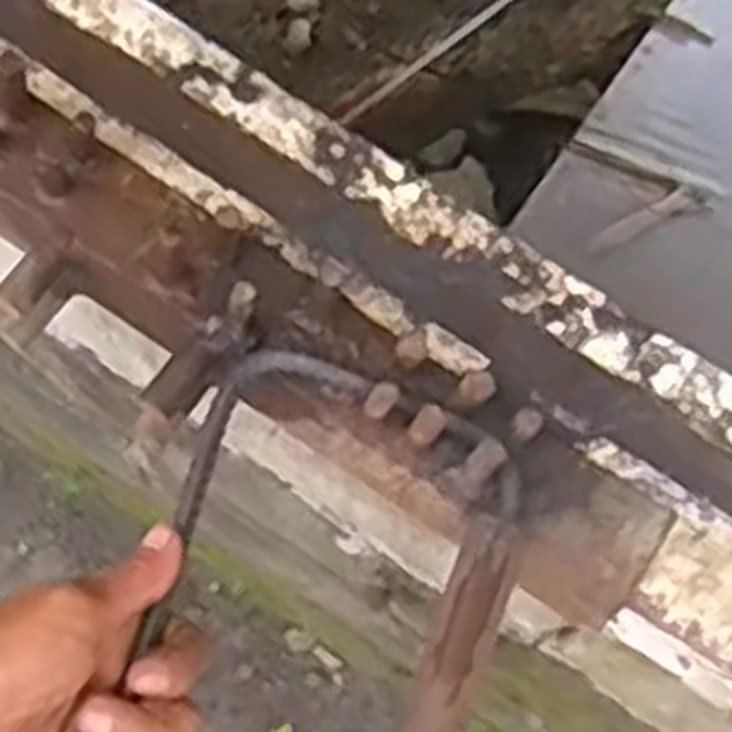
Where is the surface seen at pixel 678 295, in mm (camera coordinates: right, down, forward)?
(314, -70, 1367)

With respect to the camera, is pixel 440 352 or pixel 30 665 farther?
pixel 440 352

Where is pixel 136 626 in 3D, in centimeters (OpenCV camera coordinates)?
(-9.0, 10.3, 51.3)

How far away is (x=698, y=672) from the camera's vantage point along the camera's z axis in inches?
22.49

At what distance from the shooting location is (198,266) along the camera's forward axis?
573 millimetres

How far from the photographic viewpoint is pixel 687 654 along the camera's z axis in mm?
573

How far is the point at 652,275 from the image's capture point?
1361 mm

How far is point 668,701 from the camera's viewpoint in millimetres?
724

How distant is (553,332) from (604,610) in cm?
12.7

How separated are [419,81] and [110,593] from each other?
99.7cm

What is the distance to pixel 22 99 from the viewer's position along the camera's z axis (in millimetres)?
591

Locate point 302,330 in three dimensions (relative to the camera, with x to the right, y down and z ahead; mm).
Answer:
(-28, -15, 580)

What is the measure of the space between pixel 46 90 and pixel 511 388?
25.0cm

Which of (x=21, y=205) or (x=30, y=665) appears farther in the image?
(x=21, y=205)

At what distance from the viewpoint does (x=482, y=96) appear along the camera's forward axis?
4.599 ft

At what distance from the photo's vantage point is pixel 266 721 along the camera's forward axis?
1.339m

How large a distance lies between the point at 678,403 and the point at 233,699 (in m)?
0.855

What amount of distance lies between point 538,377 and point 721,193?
0.721 metres

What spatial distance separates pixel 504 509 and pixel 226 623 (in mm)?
870

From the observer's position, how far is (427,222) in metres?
0.614
